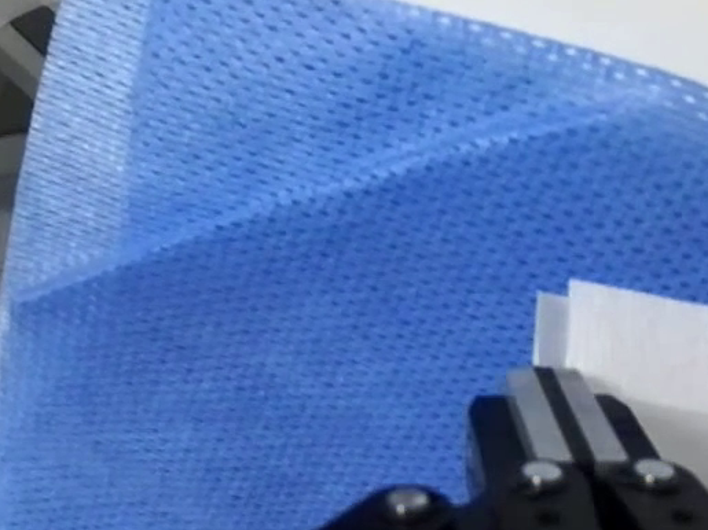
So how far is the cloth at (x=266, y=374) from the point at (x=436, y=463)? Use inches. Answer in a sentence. The real-world distance between the cloth at (x=266, y=374) and the point at (x=436, y=463) is approximately 2.1 inches.
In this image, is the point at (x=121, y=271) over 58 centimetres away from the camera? No.
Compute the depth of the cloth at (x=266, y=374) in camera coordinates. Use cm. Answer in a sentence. The cloth at (x=266, y=374) is at a depth of 25.3 centimetres.
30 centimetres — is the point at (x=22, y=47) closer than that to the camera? No.
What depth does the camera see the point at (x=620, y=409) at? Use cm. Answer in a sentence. The point at (x=620, y=409) sits 15.4 centimetres from the camera.
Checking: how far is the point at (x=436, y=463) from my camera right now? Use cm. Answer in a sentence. From the lens, the point at (x=436, y=463) is about 26.1 centimetres away.
